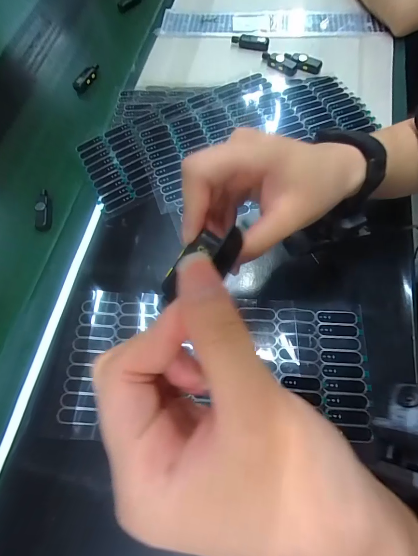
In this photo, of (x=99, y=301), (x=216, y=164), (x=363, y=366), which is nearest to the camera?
(x=216, y=164)

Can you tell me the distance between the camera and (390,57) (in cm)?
47.2

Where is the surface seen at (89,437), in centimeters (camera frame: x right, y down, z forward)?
(-10.9, 14.5, 26.7)

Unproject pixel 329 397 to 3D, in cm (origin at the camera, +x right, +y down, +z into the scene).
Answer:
(11.2, 11.1, 27.2)

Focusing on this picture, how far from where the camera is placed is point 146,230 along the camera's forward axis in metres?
0.35

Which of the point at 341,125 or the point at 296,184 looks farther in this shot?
the point at 341,125

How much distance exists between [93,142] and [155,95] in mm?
117

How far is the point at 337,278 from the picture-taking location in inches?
12.83

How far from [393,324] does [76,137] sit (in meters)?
0.94

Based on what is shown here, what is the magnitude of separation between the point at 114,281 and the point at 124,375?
248mm

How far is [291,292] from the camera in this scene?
0.32 m

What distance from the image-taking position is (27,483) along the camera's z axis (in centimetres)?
25.0

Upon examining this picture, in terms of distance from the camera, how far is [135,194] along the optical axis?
1.194 feet

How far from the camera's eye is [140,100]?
42.6 centimetres

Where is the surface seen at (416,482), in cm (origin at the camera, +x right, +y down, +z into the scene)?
(9.0, 8.9, 12.7)

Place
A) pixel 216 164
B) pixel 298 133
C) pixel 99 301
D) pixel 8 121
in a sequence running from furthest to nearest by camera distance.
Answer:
pixel 8 121 → pixel 298 133 → pixel 99 301 → pixel 216 164

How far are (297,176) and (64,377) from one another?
0.28m

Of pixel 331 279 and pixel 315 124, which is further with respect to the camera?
pixel 315 124

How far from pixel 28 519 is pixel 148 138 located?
41.7 centimetres

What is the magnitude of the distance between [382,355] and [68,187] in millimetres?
1007

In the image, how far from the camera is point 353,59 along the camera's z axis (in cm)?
48.8

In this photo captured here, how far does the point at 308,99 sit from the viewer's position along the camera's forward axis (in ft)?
1.33

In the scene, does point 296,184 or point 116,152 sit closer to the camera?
point 296,184
